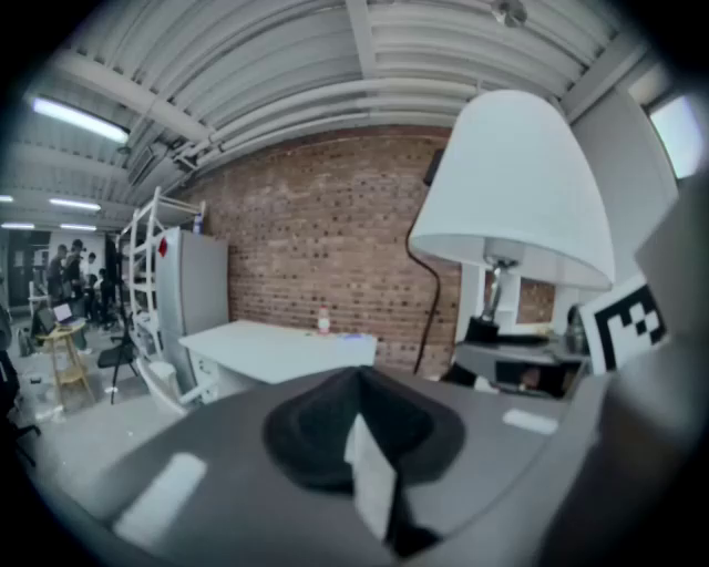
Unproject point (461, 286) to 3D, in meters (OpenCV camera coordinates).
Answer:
(0.752, 0.024, 1.072)

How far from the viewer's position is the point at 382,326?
1241 mm

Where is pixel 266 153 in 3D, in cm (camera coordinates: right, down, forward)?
(-92.6, -135.0, 135.5)

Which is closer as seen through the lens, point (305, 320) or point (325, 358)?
point (325, 358)

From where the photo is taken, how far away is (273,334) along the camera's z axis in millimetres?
1068

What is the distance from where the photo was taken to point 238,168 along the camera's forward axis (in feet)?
4.677

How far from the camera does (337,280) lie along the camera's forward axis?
1284 millimetres

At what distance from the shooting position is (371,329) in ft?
4.125

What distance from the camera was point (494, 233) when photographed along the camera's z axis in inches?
3.01

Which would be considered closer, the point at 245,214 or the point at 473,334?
the point at 473,334

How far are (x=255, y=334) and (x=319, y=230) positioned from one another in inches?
36.30

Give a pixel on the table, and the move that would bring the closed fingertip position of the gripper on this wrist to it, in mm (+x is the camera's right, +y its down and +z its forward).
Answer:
(277, 347), offset (-472, 330, 795)

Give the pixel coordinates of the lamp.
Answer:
(516, 189)

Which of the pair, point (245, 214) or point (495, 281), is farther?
point (245, 214)

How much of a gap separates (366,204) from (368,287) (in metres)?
0.642

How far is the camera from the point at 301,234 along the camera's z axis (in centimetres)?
131.9

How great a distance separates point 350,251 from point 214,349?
112.0 cm

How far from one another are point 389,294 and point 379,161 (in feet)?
3.537

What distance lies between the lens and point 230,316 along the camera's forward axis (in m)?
1.512
